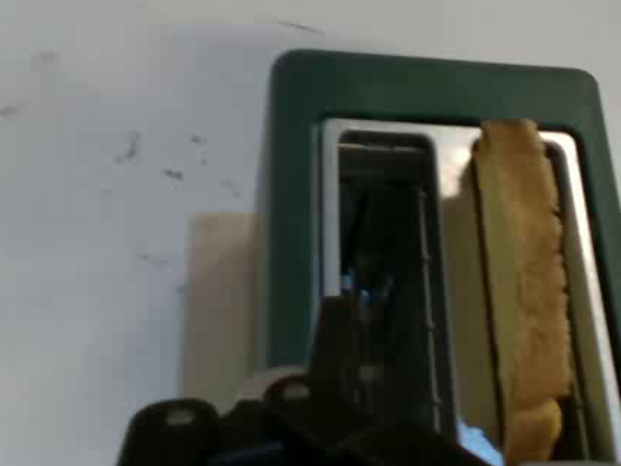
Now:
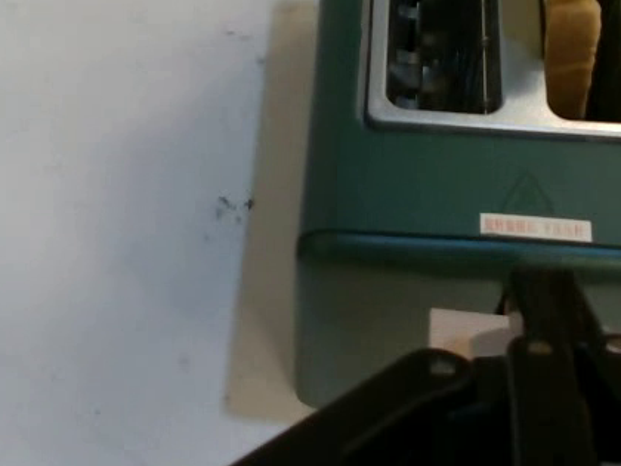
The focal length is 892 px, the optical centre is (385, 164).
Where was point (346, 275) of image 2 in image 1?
out of view
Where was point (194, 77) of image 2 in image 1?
[108, 314]
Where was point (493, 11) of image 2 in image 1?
[445, 375]
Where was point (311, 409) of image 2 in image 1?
out of view
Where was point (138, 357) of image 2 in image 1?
out of view
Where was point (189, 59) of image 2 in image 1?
[103, 292]
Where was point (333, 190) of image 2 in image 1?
out of view
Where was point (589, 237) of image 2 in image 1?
out of view
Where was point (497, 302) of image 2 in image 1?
out of view
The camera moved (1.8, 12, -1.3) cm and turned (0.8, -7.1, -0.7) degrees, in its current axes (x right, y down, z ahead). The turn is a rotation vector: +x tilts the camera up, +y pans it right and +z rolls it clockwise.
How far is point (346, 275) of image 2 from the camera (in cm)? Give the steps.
Match in image 1: out of view, so can't triangulate
Estimated depth ~ 24.4 cm
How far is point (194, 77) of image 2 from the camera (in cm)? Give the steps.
Match in image 1: (108, 314)
Lens distortion: small
Corrected for the turn = (108, 314) rotated by (-0.8, 7.1, 0.7) degrees = (223, 320)
Parallax in y = 320 - 77 = 243 px
Pixels from centre = 320 - 164 = 156 px
Depth = (focal length * move down - pixels from centre * move ahead) / parallax = (892 * 12 - 156 * (-1.3)) / 243 = (10704 - (-202.8)) / 243 = 10906.8 / 243 = 44.9 cm
